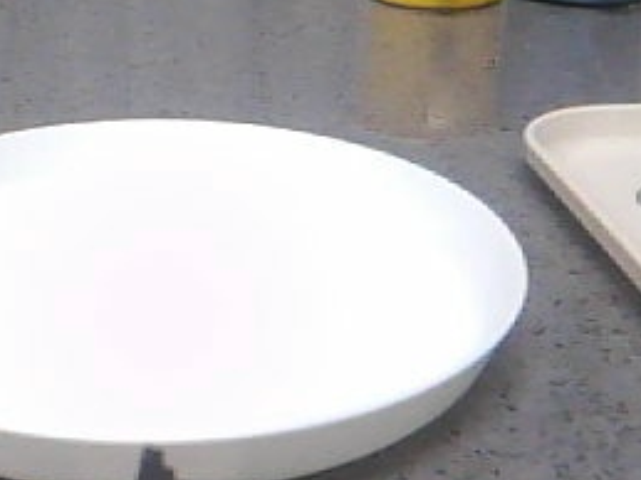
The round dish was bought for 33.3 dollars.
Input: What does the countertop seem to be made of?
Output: Stone or a stone-like material
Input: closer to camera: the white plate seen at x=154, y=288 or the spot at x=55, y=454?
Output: spot at x=55, y=454
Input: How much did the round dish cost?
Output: The round dish cost 33.3 dollars.
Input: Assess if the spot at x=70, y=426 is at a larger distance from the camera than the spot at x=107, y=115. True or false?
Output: False.
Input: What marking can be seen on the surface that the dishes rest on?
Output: It is speckled with small dark flecks.
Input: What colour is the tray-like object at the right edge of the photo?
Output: Beige or cream
